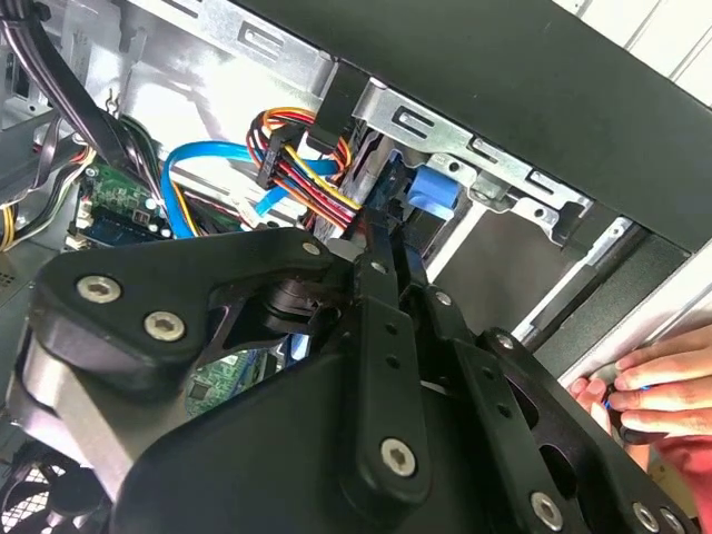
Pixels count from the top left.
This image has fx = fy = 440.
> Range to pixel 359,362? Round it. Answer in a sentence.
I'd say 8 cm.
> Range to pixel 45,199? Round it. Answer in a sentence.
I'd say 31 cm.
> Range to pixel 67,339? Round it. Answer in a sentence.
I'd say 6 cm.
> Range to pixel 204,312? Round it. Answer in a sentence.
I'd say 8 cm.
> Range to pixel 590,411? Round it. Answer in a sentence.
I'd say 40 cm.
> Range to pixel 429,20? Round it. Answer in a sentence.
I'd say 11 cm.
